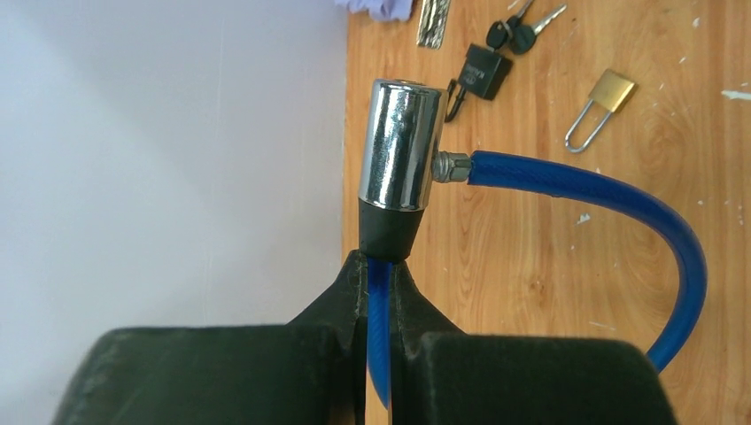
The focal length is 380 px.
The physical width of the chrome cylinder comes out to 2 centimeters.
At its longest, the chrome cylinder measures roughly 4 centimeters.
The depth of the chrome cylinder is 11 centimeters.
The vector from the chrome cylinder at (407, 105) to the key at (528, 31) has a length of 36 centimeters.
